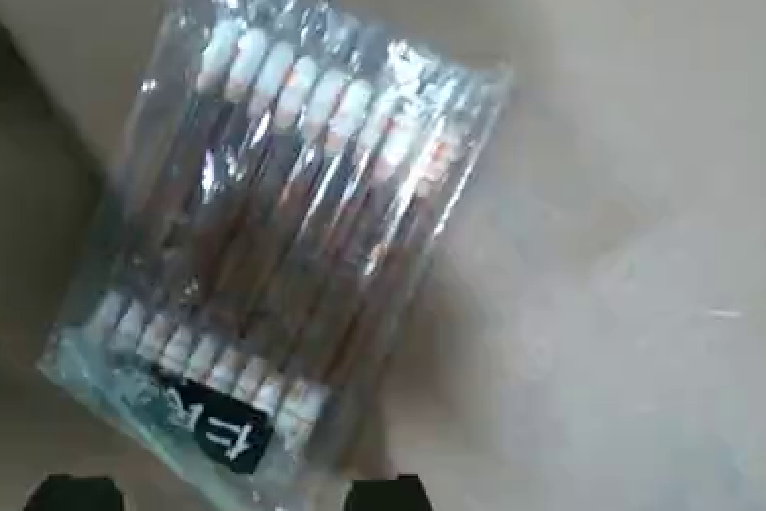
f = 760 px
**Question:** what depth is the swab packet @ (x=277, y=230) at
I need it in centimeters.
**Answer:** 17.0

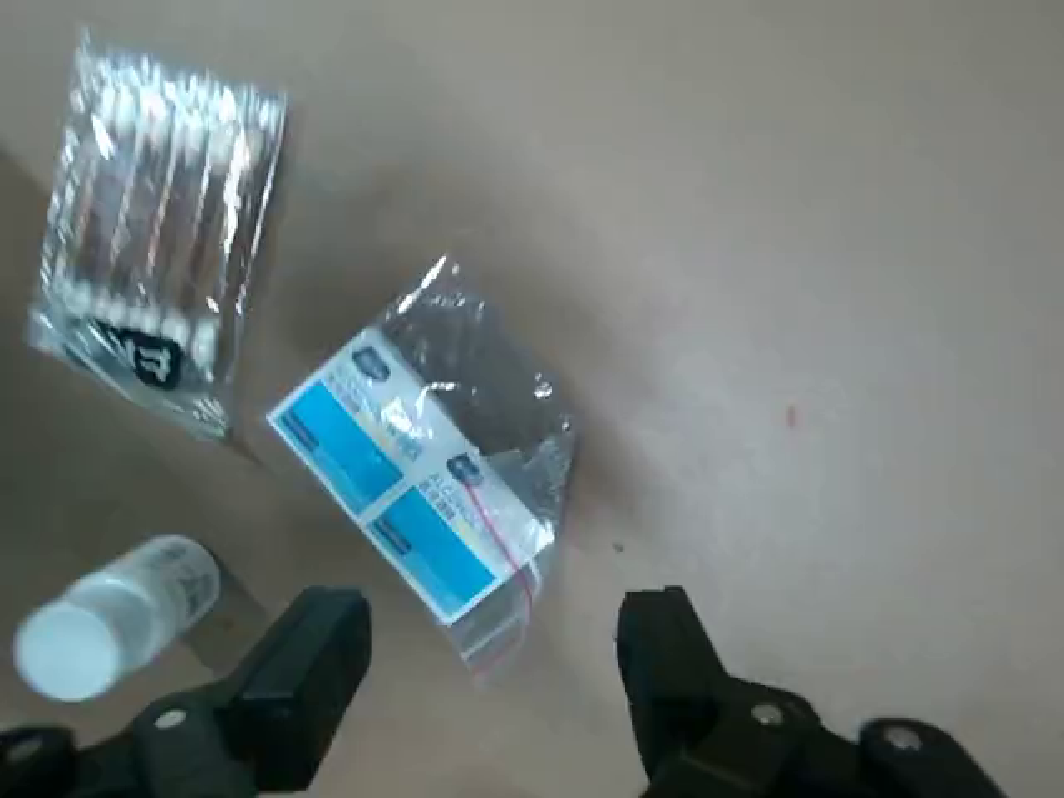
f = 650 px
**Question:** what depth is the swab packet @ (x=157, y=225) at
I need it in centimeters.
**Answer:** 23.5

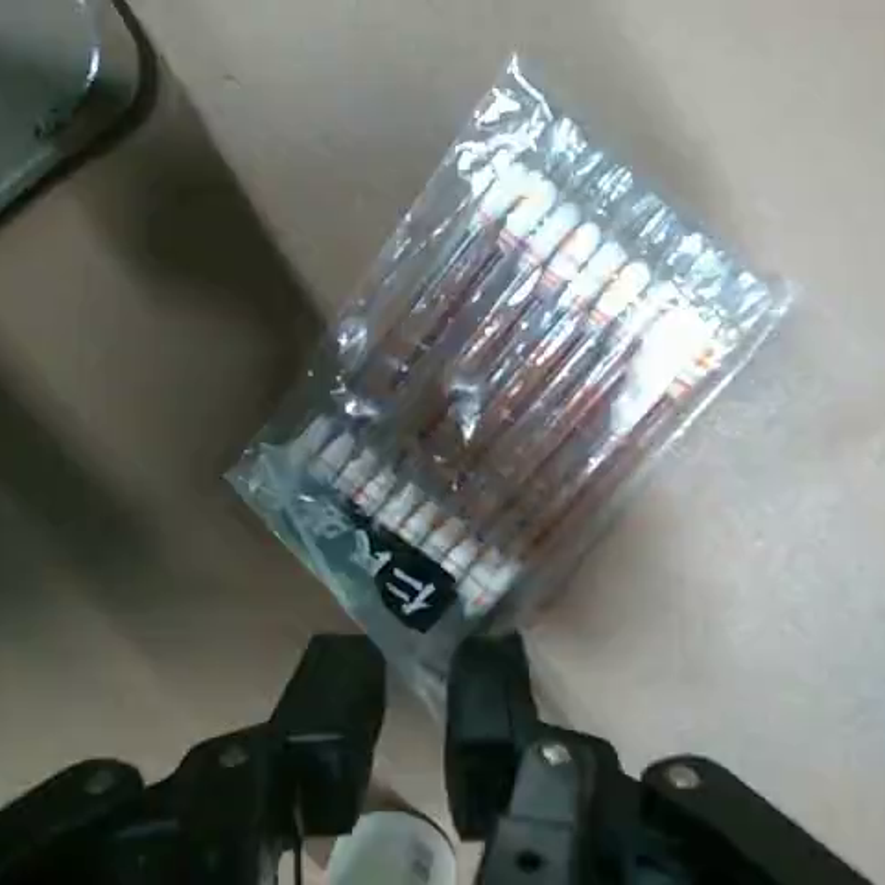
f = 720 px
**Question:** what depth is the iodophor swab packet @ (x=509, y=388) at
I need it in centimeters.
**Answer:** 15.4

